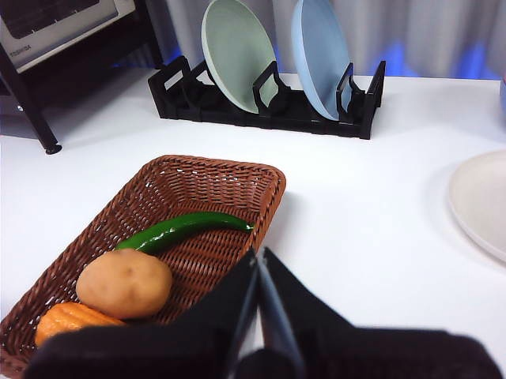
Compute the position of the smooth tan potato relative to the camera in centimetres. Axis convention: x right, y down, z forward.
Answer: -11.9, 8.6, 32.4
